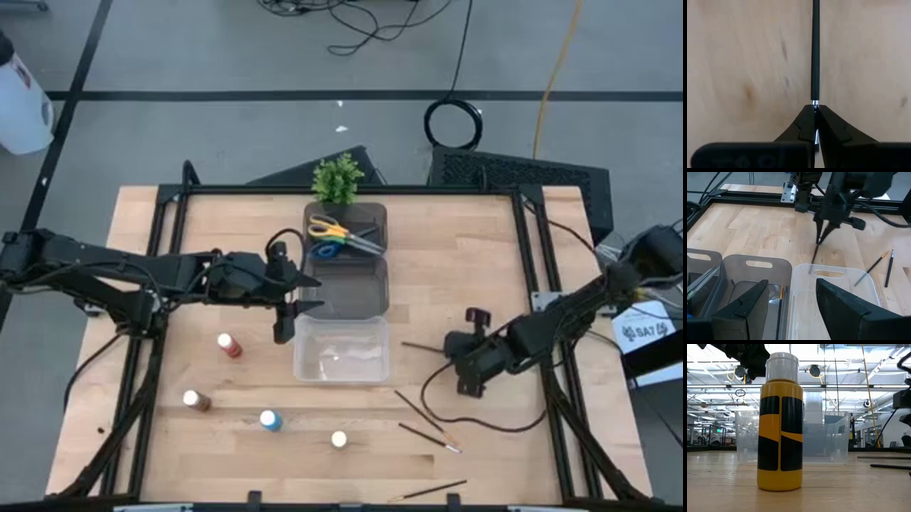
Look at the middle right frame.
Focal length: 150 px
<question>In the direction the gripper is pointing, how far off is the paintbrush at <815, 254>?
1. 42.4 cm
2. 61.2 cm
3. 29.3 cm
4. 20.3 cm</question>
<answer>3.</answer>
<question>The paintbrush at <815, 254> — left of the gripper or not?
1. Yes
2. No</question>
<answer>2.</answer>
